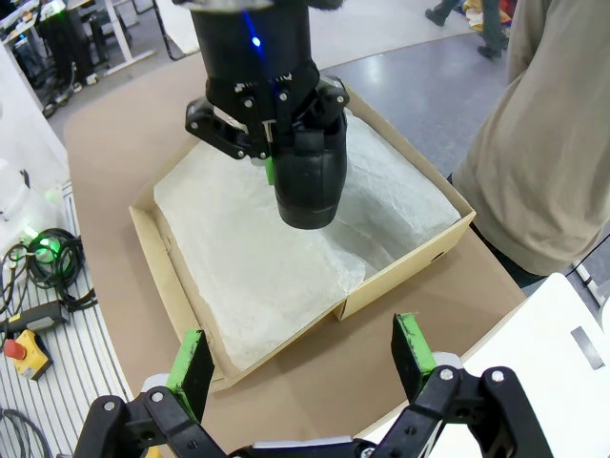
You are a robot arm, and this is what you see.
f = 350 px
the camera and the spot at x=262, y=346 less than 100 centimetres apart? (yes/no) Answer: Yes.
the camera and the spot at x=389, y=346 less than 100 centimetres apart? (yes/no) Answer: Yes.
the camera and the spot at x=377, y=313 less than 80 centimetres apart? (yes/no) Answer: Yes.
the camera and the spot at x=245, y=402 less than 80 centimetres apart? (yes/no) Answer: Yes.
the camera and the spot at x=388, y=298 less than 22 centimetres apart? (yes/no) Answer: No.
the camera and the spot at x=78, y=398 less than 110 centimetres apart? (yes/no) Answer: Yes.
